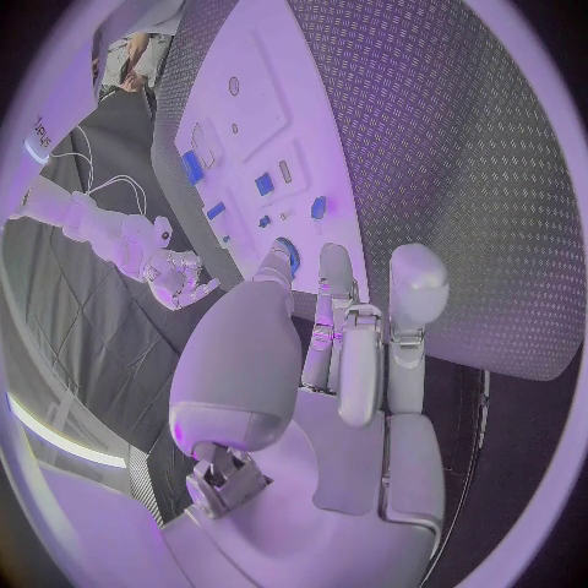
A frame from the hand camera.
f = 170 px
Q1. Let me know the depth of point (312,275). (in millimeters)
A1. 276 mm.

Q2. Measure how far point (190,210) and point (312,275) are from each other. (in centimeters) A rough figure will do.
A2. 44 cm.

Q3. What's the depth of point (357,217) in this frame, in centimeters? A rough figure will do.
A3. 18 cm.

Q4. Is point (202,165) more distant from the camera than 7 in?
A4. Yes.

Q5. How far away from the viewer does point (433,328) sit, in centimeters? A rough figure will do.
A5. 19 cm.

